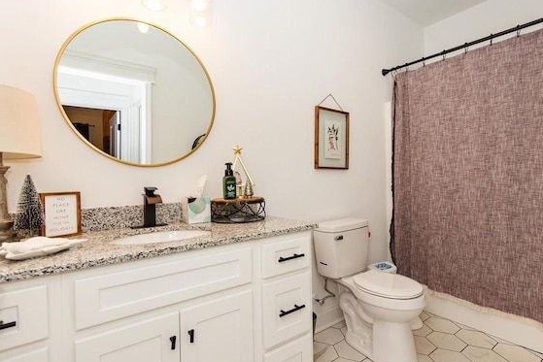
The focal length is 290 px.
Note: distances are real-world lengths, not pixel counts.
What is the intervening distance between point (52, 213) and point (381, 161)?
2.35 meters

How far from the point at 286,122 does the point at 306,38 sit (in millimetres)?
633

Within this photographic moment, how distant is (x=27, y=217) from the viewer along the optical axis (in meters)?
1.11

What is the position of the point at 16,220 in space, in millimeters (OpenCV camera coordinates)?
(-935, 146, 1104)

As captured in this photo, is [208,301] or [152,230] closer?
[208,301]

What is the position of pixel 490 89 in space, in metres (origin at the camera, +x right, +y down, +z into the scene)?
(1.51, -0.63, 1.99)

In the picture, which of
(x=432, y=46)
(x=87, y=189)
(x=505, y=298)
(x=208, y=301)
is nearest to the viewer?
(x=208, y=301)

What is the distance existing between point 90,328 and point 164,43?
4.22 feet

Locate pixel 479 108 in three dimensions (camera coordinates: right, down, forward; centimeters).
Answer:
(147, -51, 203)

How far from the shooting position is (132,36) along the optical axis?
4.65ft

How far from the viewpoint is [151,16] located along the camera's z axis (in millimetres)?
1453

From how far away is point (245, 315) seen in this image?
3.87 feet

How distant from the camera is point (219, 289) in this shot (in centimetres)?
111

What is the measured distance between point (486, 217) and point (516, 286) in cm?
46

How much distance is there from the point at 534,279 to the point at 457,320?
0.65 metres

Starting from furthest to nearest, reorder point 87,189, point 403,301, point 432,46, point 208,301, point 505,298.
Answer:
1. point 432,46
2. point 505,298
3. point 403,301
4. point 87,189
5. point 208,301

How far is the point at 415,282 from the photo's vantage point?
1802mm

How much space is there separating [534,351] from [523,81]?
172cm

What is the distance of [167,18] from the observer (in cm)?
150

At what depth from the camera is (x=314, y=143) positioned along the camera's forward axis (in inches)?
82.0

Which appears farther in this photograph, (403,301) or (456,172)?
(456,172)

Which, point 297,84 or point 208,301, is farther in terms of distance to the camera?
point 297,84

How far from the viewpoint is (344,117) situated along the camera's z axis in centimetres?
228
